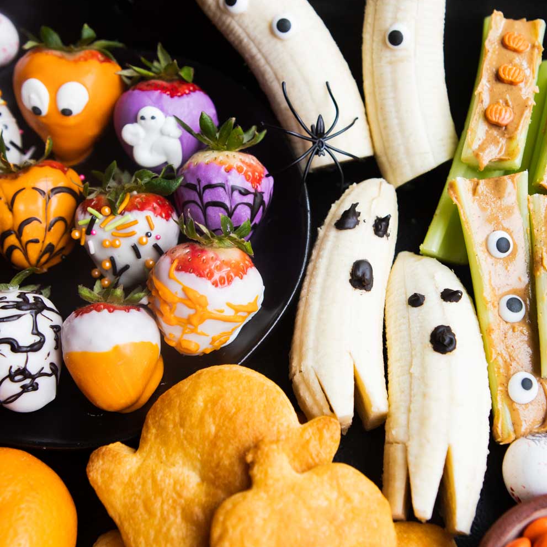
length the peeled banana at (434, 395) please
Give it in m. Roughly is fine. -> 0.09m.
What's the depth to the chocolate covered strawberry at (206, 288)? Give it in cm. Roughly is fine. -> 30cm.
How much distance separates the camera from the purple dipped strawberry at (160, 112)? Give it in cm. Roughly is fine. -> 33cm.
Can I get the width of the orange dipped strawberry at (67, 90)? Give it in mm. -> 38mm.
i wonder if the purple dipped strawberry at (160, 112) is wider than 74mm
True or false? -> False.
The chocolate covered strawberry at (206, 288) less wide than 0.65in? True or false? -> False.
